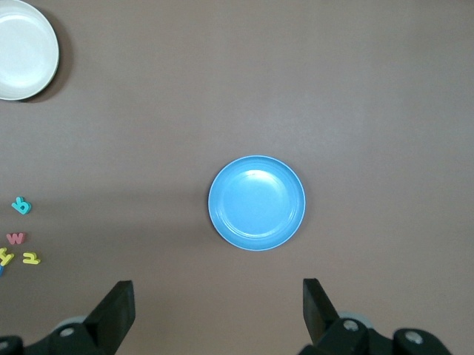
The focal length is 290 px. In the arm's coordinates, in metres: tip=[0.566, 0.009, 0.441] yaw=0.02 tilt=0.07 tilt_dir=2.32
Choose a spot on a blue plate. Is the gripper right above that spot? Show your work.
Blue plate: at (257, 201)
Where the gripper would land: (240, 193)
Offset right in the image ≈ 0.035 m
Offset up in the image ≈ -0.018 m
Image right, in the arm's axes = (cos(yaw), sin(yaw)) = (cos(0.02), sin(0.02)) = (1.000, 0.020)
Image up, in the arm's axes = (-sin(yaw), cos(yaw)) = (-0.020, 1.000)
Move = offset right · image right + offset up · image up = 0.035 · (1.000, 0.020) + (-0.018) · (-0.020, 1.000) = (0.035, -0.017) m
New position = tip + move = (0.566, 0.009) + (0.035, -0.017) = (0.601, -0.008) m
Distance to move = √(0.035² + (-0.017)²) = 0.039 m
Lined up (within 0.02 m)? 0.039 ≥ 0.02, so no
